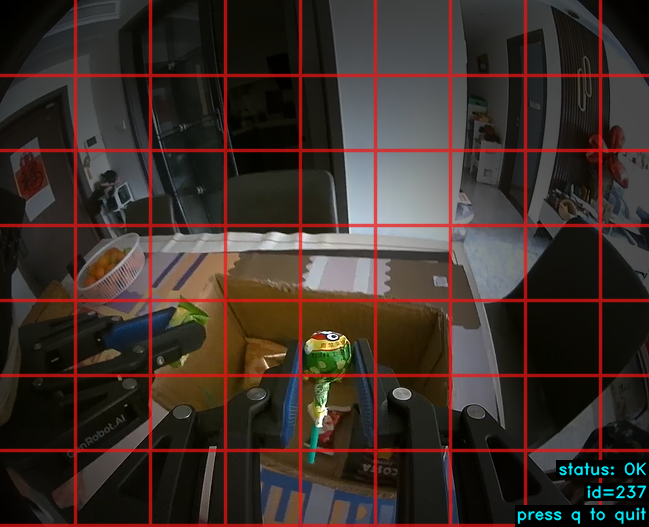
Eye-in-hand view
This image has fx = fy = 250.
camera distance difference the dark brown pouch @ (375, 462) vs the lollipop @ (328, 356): 3.6 in
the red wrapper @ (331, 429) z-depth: 9.5 in
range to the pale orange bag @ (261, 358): 10.8 in
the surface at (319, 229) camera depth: 25.9 in
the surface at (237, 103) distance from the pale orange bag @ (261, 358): 151.1 in
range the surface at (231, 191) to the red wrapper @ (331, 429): 26.8 in
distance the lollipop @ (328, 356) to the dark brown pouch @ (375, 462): 7.2 in
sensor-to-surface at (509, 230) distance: 71.4 in
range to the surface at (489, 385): 10.2 in
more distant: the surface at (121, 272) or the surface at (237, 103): the surface at (237, 103)
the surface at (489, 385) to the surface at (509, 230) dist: 86.5 in
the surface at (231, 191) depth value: 26.8 in
